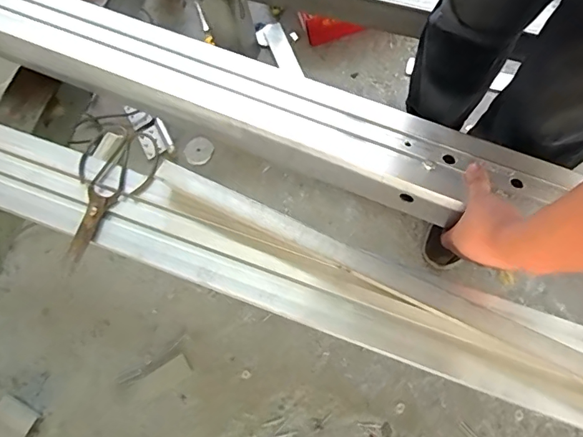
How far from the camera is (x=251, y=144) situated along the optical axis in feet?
2.06

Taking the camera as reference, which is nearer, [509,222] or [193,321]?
[509,222]

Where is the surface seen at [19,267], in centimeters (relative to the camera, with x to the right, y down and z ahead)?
(-62.2, 11.3, 111.6)

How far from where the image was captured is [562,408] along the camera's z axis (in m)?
0.46

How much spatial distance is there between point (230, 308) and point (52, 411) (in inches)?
17.02

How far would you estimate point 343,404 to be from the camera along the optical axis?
3.128 feet

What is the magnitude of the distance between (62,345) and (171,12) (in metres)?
0.91

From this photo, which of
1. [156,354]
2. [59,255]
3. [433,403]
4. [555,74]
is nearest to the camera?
[555,74]

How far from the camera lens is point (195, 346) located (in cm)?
103.0

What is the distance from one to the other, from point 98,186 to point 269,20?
0.83 m

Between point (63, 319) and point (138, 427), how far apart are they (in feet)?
0.95

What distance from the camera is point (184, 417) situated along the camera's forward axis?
3.287 ft

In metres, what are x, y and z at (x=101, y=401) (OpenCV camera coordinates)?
(-0.405, 0.393, 1.031)

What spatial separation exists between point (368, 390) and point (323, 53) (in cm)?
83.7

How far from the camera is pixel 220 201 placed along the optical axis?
21.37 inches

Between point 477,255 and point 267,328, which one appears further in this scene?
point 267,328

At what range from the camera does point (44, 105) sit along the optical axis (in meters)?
0.73

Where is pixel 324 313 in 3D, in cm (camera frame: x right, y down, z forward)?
(3.9, 10.7, 51.9)

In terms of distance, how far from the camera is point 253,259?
55.3cm

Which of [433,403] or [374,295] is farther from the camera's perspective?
[433,403]

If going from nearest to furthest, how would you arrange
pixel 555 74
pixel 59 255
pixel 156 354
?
pixel 555 74, pixel 156 354, pixel 59 255

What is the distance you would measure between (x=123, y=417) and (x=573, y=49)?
3.456 feet

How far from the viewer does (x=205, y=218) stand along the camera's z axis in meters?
0.57
